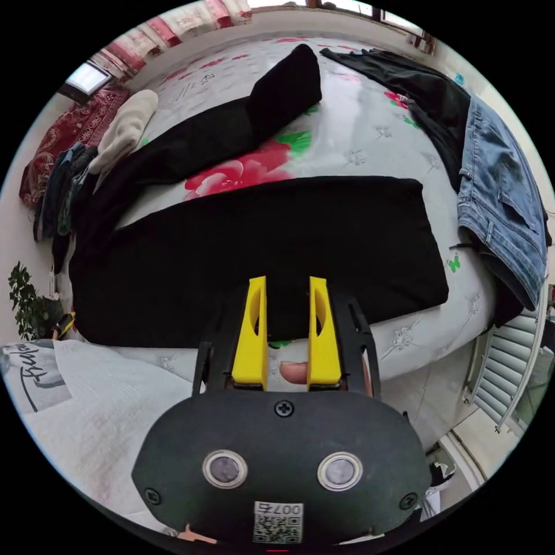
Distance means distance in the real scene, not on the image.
As the crow flies, point column 335, row 425 to point column 332, row 187 is 240 mm.
Point column 380, row 247 lies at a distance from point column 193, row 341 of about 308 mm.
Point column 335, row 425 is at a depth of 38 mm.
The distance between the lens and point column 182, row 289 is 236 mm.
The distance from point column 286, row 314 to point column 264, row 207 is 146 mm.
